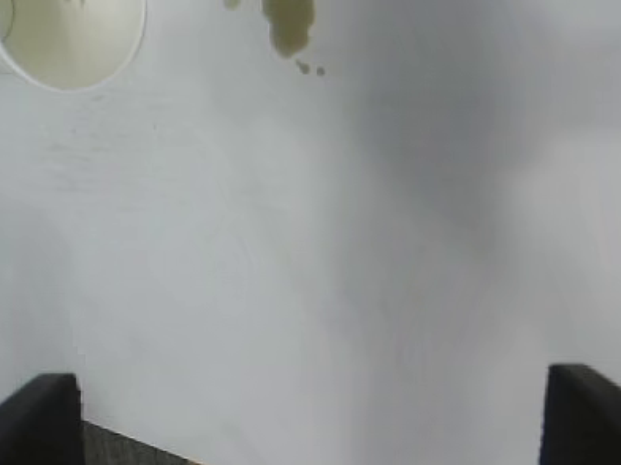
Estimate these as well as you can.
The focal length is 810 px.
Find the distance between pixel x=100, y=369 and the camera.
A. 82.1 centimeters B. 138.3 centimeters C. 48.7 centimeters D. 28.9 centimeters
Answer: C. 48.7 centimeters
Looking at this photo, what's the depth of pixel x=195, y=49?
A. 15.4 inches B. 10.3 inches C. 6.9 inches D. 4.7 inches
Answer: A. 15.4 inches
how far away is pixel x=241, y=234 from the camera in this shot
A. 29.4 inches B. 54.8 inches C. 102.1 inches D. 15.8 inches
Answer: D. 15.8 inches
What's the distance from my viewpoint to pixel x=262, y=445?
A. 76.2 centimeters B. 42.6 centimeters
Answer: B. 42.6 centimeters
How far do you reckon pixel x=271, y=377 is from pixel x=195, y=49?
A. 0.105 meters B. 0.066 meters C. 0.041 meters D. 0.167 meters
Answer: D. 0.167 meters
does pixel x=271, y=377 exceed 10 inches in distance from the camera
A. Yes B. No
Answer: A. Yes
